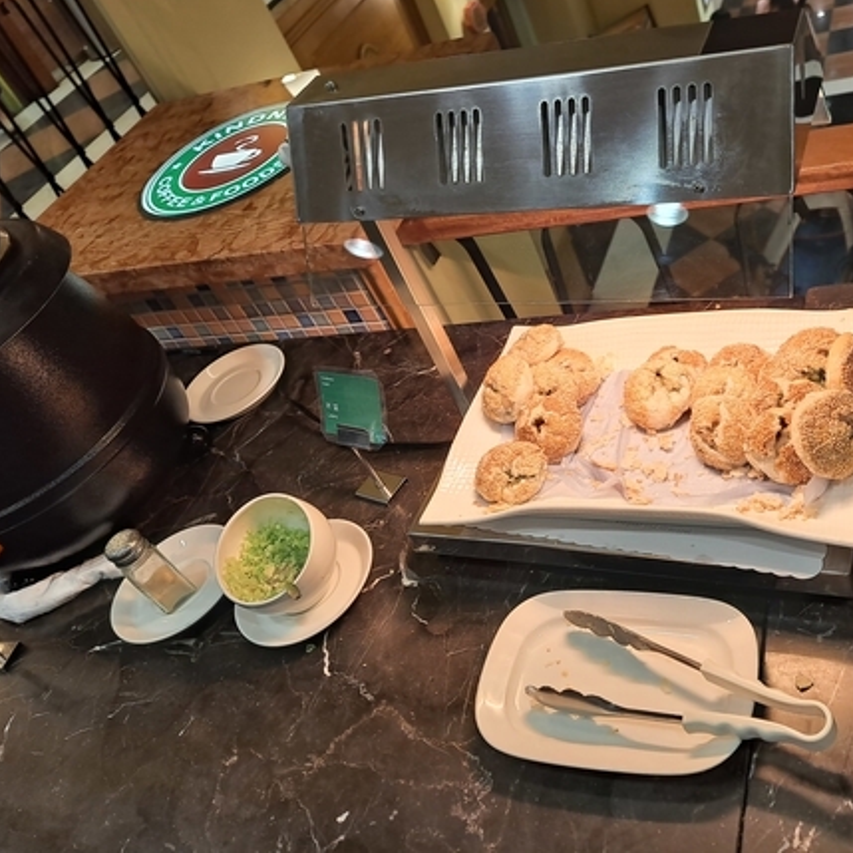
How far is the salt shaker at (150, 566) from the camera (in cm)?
93.9
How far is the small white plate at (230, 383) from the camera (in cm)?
122.7
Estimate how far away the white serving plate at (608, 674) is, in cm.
73.1
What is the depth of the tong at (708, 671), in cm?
68.2
